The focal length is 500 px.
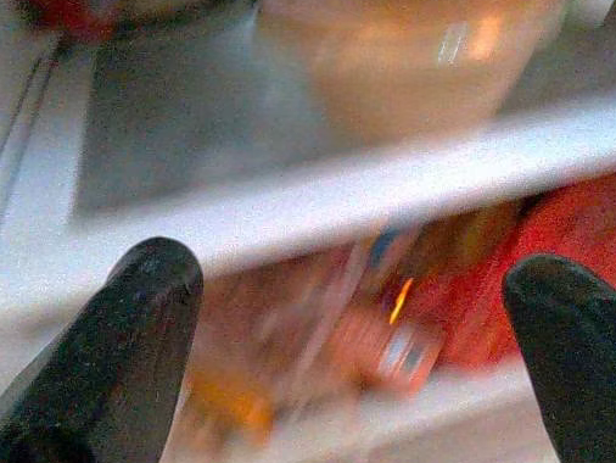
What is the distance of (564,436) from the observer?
0.260 ft

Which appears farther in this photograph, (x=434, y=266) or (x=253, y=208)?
(x=434, y=266)

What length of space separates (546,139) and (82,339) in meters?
0.185

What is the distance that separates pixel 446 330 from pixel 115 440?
32.0 cm

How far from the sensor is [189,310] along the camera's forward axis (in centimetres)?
9.4

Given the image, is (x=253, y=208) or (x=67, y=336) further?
(x=253, y=208)

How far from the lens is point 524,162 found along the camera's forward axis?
0.628 feet

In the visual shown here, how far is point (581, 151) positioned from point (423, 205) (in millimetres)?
69

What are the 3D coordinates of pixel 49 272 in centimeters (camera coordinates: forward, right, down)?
(16.9, -8.7, 1.4)

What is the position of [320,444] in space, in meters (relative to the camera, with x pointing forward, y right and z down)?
(0.349, 0.009, 0.153)

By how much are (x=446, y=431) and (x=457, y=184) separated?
25.8cm

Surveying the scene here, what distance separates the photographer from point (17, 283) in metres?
0.167

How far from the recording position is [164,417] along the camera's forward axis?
8.2cm

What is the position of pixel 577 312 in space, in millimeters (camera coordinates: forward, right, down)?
(74, 41, 12)

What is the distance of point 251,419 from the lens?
33.3 centimetres

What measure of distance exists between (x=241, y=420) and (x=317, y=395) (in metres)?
0.057

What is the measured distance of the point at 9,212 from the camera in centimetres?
19.5

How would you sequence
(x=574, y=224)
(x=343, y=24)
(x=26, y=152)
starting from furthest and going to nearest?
1. (x=574, y=224)
2. (x=26, y=152)
3. (x=343, y=24)

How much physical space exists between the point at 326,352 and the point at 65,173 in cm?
20.1

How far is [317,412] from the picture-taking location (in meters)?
0.357

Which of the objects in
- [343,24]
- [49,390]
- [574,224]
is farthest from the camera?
[574,224]

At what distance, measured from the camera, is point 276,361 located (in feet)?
0.998

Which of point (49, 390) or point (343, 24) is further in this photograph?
point (343, 24)
